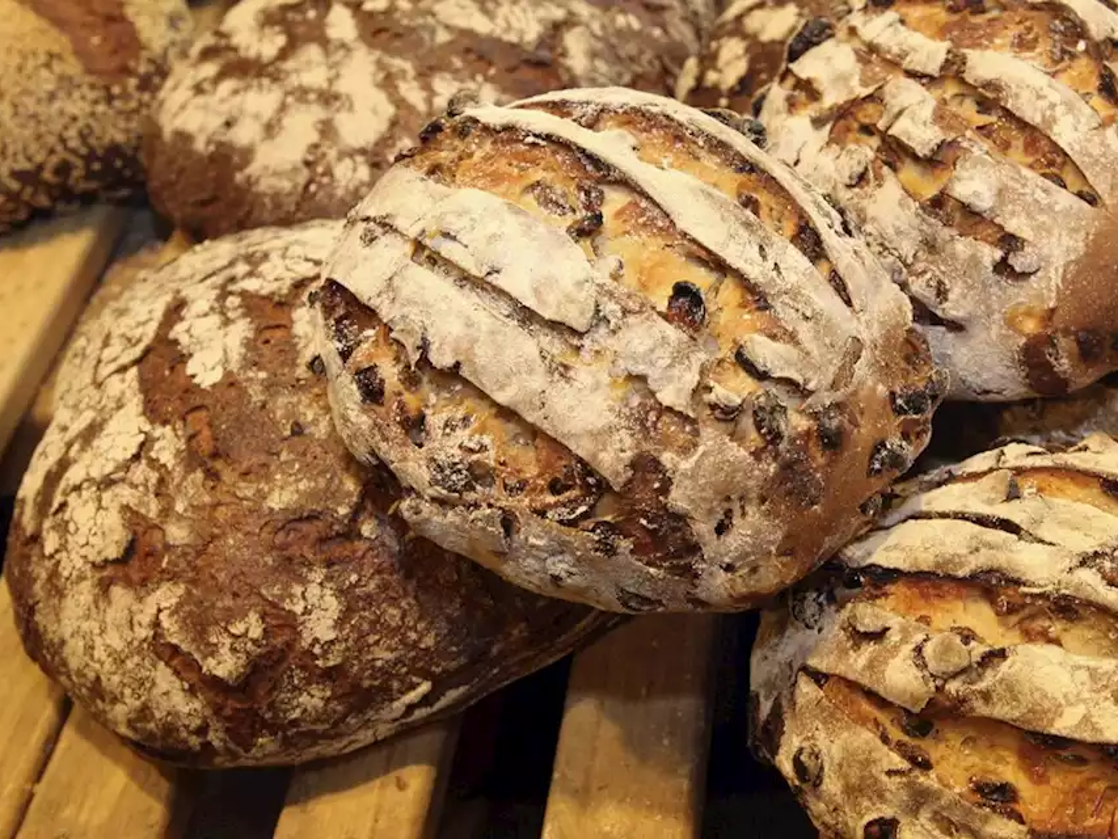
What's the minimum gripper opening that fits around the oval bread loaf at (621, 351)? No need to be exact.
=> 152mm wide.
